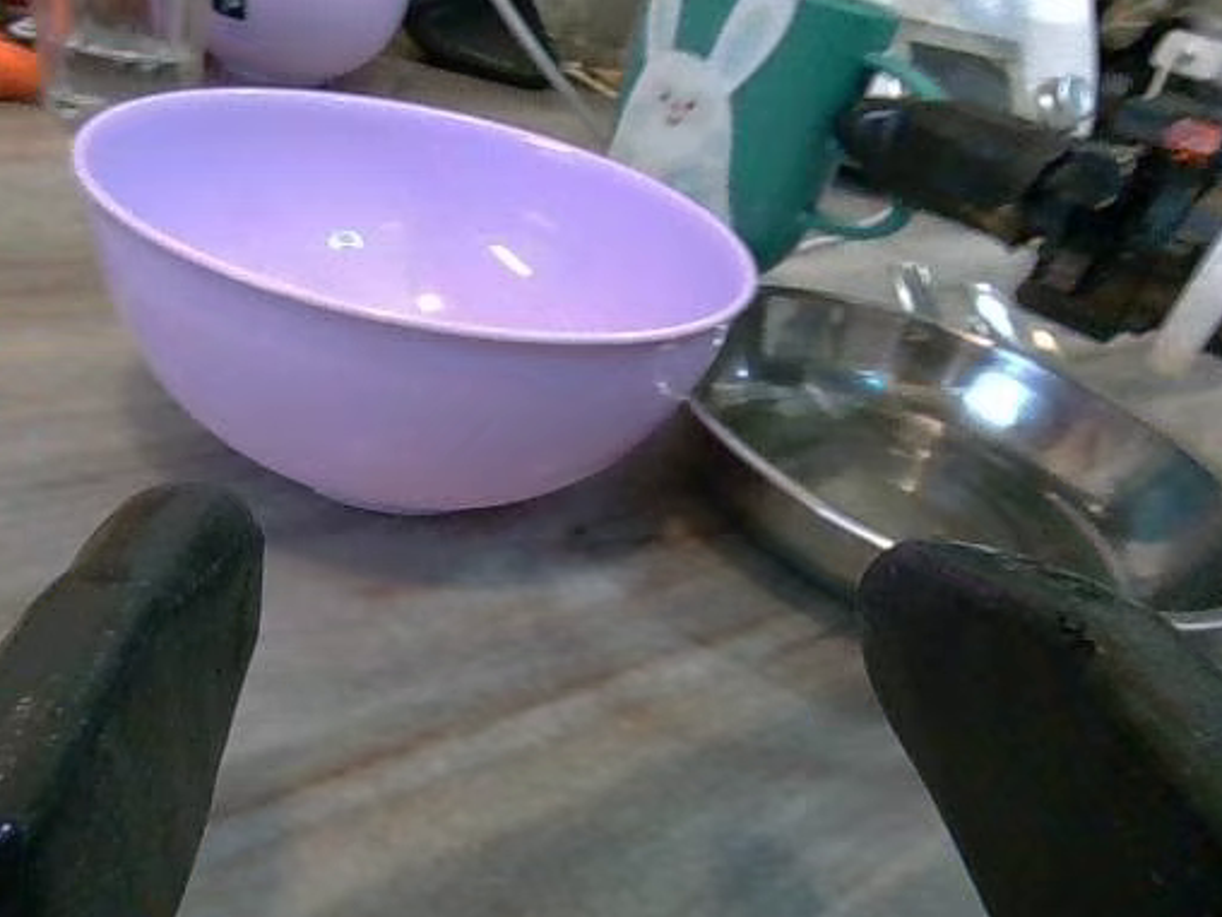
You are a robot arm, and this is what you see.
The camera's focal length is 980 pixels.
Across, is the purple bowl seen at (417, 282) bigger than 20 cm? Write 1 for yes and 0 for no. 0
